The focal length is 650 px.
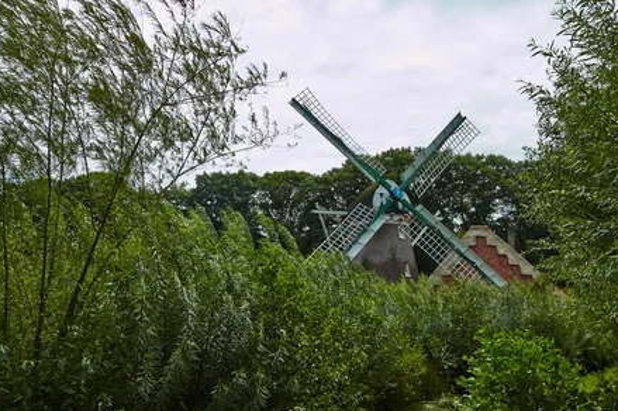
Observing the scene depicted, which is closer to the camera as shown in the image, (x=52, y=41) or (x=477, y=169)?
(x=52, y=41)

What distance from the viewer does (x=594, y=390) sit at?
5.57 meters

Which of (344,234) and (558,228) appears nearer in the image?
(558,228)

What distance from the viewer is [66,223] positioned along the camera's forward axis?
681 cm

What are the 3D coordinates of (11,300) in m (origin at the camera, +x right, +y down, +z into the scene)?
(-2.84, 0.91, 6.17)

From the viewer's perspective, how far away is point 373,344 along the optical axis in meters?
11.0

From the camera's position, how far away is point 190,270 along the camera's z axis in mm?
7280

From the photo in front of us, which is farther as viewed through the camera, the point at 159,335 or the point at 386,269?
the point at 386,269

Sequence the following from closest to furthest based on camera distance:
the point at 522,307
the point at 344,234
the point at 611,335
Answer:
the point at 611,335, the point at 522,307, the point at 344,234

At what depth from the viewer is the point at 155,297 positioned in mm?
6547

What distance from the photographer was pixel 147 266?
670 cm

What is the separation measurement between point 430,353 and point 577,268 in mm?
8847

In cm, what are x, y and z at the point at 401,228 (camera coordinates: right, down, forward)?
(363, 91, 2565)

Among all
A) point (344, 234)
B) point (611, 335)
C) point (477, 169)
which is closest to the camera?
point (611, 335)

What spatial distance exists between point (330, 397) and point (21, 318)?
3961 mm

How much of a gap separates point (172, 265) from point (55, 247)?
50.5 inches

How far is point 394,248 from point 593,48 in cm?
2067

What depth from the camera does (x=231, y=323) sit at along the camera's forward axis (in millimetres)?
6875

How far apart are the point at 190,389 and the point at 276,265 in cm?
210

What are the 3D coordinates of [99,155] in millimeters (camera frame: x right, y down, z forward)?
(-2114, -503, 6517)

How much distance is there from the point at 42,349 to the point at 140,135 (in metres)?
2.28

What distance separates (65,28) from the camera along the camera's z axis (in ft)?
20.4

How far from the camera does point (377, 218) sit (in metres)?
24.9
